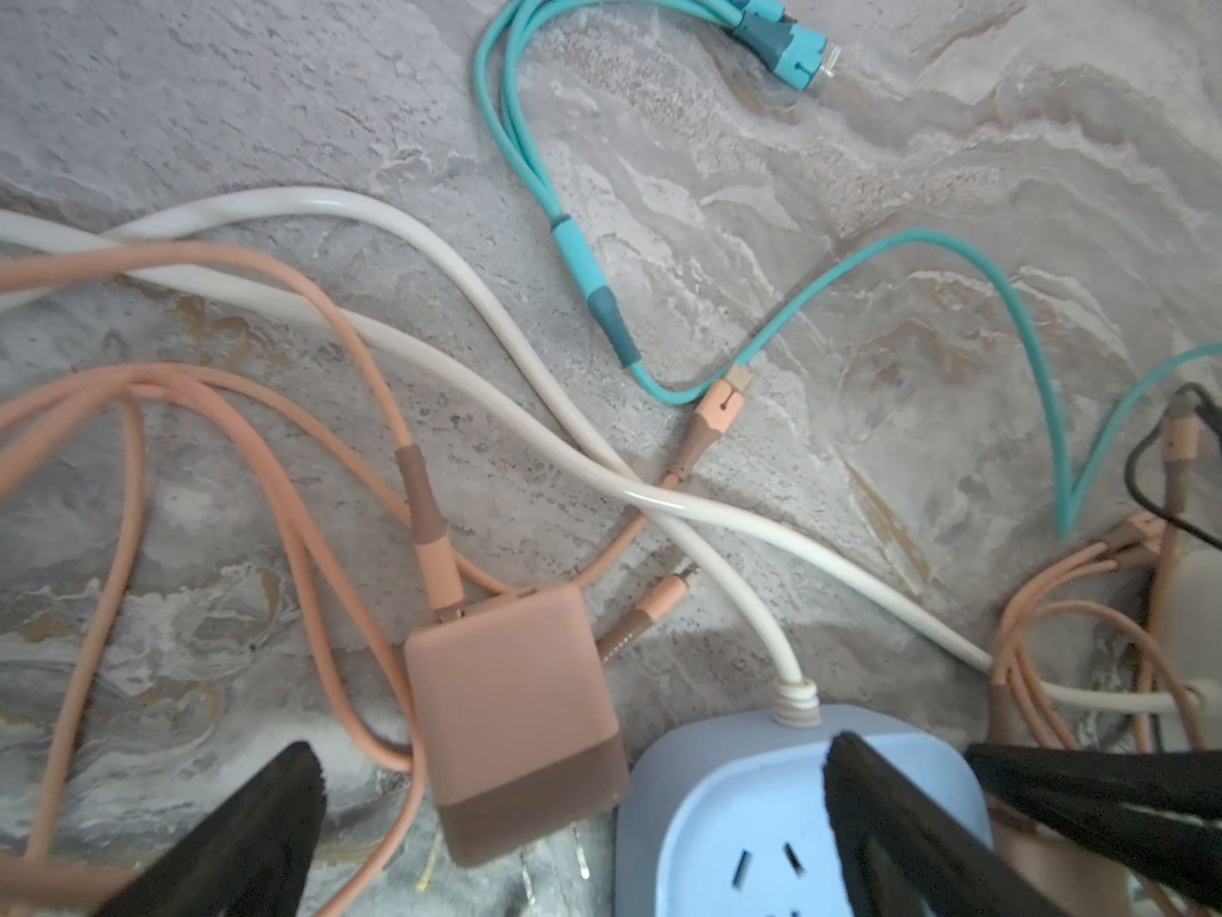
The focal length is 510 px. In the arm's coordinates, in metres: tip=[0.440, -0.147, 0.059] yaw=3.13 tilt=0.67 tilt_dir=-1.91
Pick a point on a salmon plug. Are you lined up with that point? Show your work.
Salmon plug: pixel (512, 715)
Going straight down, the gripper lands at: (548, 734)
Offset right in the image ≈ -0.008 m
Offset up in the image ≈ 0.004 m
Image right, in the arm's axes = (cos(yaw), sin(yaw)) = (cos(3.13), sin(3.13)) = (-1.000, 0.012)
Image up, in the arm's axes = (-sin(yaw), cos(yaw)) = (-0.012, -1.000)
Move = offset right × image right + offset up × image up = -0.008 × (-1.000, 0.012) + 0.004 × (-0.012, -1.000) = (0.008, -0.004) m
Target = tip + move = (0.440, -0.147) + (0.008, -0.004) = (0.448, -0.151) m
Length of the move = √(0.008² + (-0.004)²) = 0.009 m
Lined up (within 0.02 m)? 0.009 < 0.02, so yes
